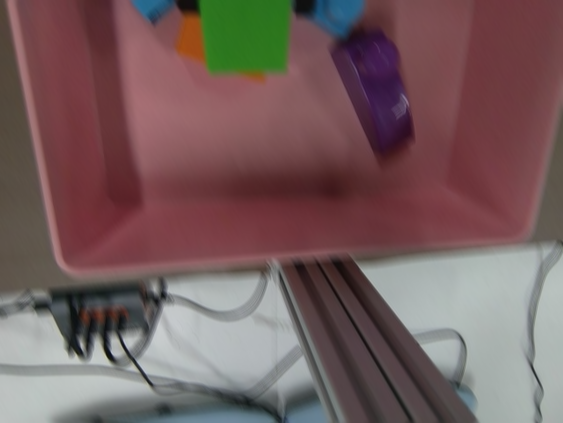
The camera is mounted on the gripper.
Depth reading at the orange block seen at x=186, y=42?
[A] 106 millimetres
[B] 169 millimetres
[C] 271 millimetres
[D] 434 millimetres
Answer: C
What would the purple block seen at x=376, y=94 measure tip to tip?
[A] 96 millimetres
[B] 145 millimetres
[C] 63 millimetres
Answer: A
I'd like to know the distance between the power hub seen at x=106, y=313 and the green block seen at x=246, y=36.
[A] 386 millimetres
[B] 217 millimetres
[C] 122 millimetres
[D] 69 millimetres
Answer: A
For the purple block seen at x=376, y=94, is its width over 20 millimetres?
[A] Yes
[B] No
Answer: A
